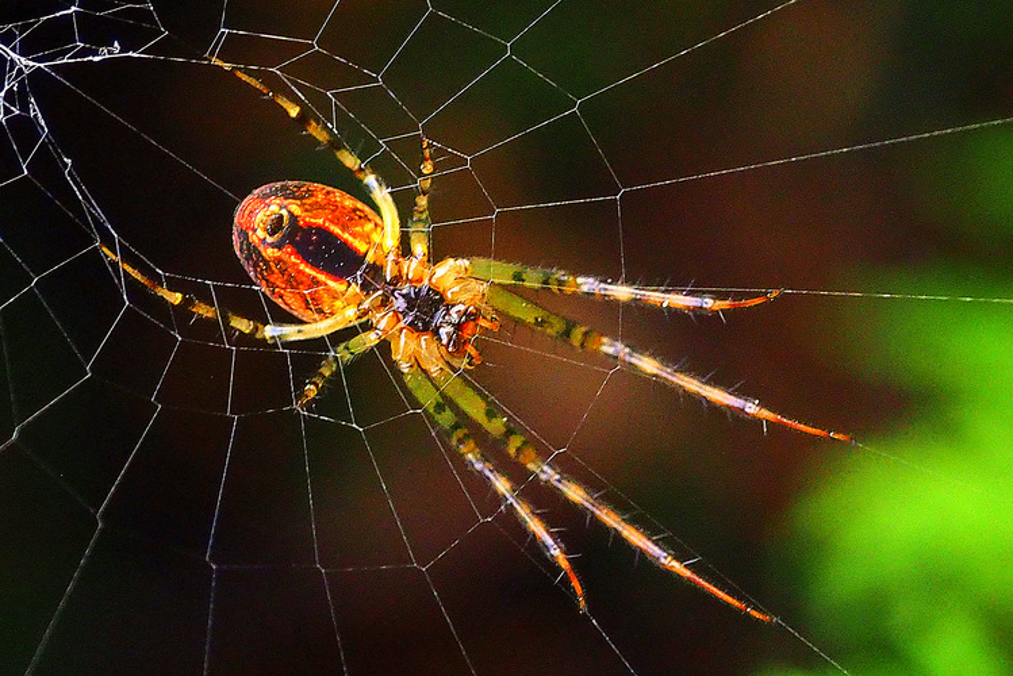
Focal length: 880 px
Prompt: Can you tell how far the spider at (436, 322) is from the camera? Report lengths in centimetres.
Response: 2.3 centimetres, roughly.

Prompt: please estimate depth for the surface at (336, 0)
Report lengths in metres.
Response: The depth is 0.028 metres.

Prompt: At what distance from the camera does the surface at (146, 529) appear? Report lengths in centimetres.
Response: About 2.8 centimetres.

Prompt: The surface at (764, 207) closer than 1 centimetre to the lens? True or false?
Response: False

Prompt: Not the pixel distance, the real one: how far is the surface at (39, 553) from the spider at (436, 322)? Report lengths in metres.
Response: Roughly 0.014 metres in a straight line.

